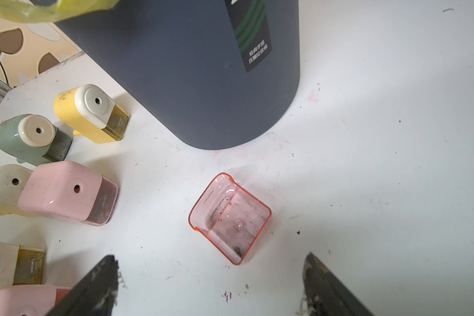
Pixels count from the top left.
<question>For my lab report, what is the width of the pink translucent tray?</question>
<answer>0.070m</answer>
